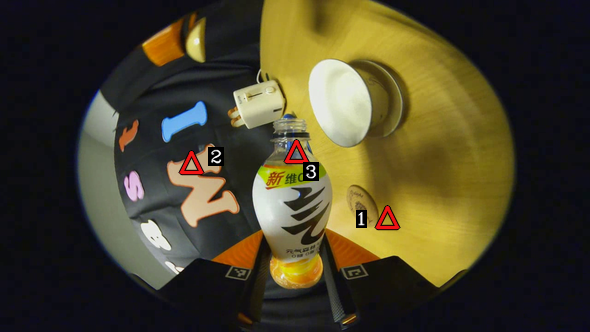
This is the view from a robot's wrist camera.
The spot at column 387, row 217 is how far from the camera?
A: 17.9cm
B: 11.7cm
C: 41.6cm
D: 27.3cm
A
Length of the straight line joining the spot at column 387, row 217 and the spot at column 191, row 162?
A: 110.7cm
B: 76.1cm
B
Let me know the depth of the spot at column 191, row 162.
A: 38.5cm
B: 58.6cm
B
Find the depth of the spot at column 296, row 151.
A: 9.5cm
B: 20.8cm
A
